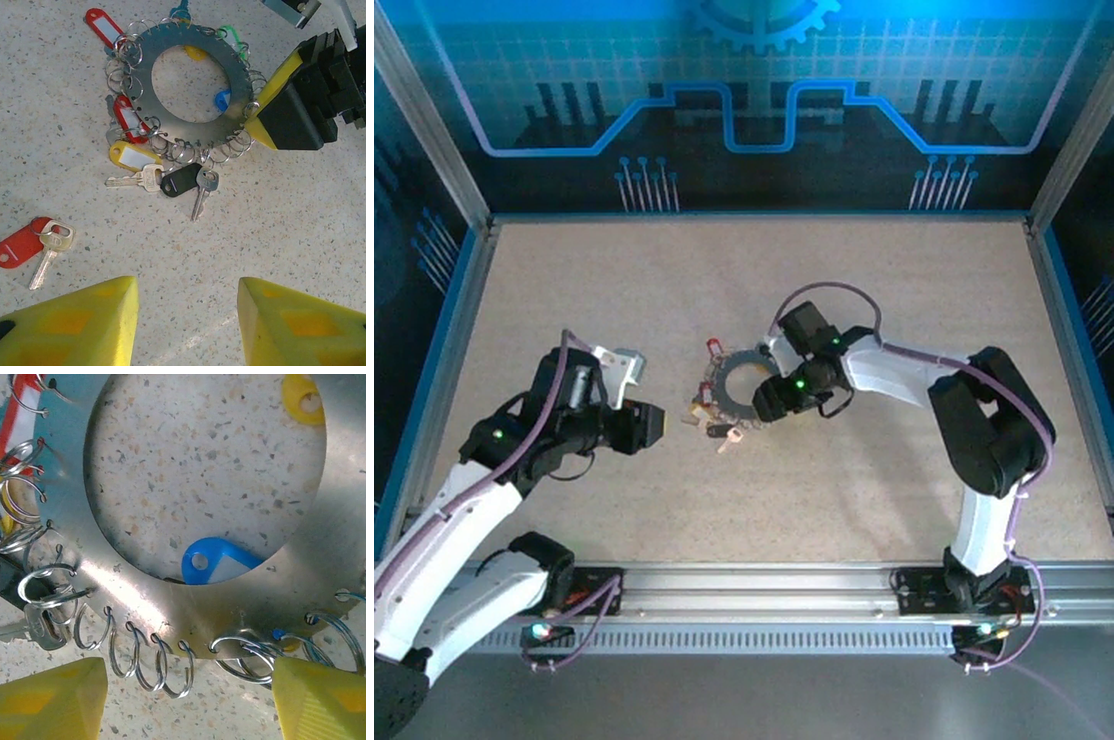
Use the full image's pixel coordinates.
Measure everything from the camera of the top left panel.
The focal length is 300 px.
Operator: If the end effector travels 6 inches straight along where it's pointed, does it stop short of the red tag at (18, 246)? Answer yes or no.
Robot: no
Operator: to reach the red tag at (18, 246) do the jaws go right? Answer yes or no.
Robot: no
